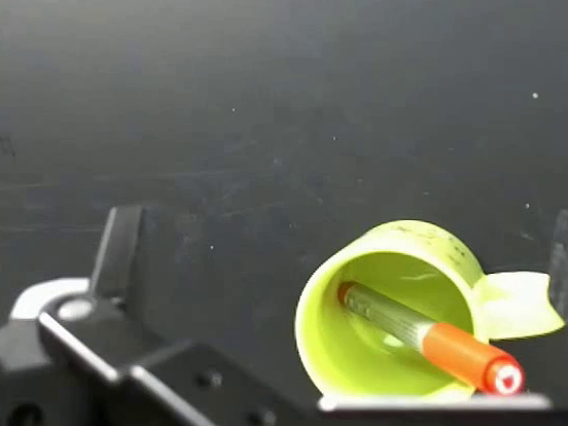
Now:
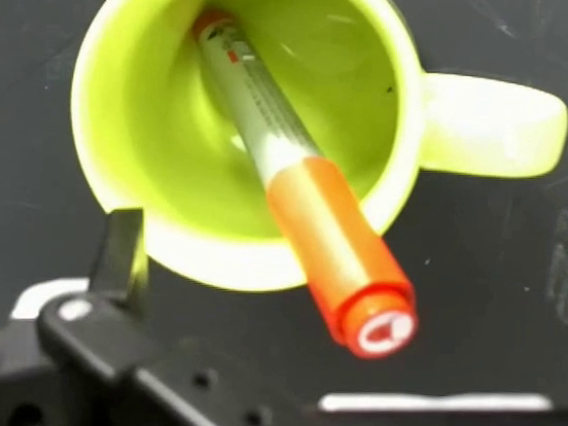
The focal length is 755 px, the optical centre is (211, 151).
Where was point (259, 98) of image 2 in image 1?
[394, 318]
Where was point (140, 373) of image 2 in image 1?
on the gripper
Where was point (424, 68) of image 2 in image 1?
[485, 274]
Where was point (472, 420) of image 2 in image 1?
on the gripper
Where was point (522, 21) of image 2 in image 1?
[535, 229]
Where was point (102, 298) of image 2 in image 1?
on the gripper
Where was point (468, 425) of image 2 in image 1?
on the gripper
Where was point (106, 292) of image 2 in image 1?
on the gripper
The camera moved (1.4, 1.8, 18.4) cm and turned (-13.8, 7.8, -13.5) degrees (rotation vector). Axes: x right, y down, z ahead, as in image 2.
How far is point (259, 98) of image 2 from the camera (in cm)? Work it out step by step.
Same point in image 1: (394, 318)
Lens distortion: small
Without the rotation = (394, 318) rotated by (13.8, -7.8, 13.5) degrees = (264, 158)
Parallax in y = 158 - 98 = 60 px
Pixels from centre = 158 - 151 = 7 px
Depth = (focal length × move down - pixels from centre × move ahead) / parallax = (755 × 1.8 - 7 × 18.4) / 60 = (1359 - 128.8) / 60 = 1230.2 / 60 = 20.5 cm
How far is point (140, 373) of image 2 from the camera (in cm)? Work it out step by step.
Same point in image 1: it moves with the camera, so can't triangulate
Depth ≈ 9.3 cm
